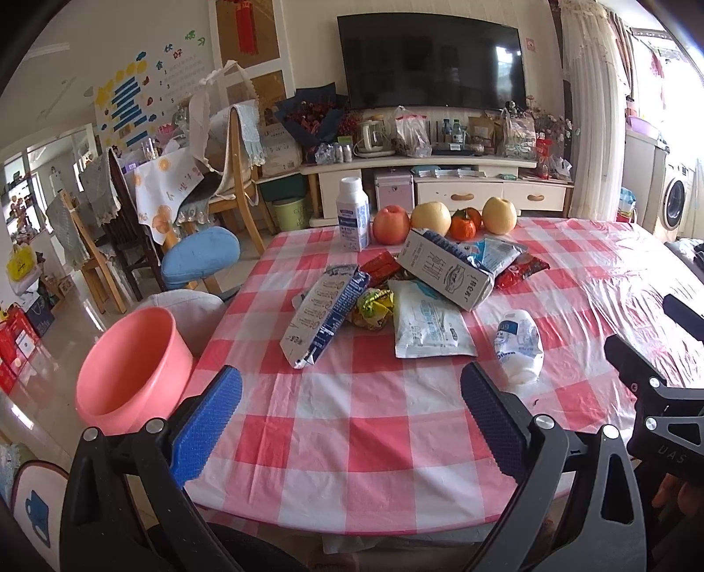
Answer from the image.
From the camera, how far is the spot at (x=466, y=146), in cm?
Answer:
roughly 137.3 cm
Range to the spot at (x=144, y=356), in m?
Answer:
roughly 0.350 m
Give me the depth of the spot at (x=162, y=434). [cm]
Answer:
roughly 5.7 cm
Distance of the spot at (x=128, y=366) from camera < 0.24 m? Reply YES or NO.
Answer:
NO
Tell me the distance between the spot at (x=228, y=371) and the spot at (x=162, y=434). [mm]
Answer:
roughly 43 mm
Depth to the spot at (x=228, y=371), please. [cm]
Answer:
roughly 9.9 cm
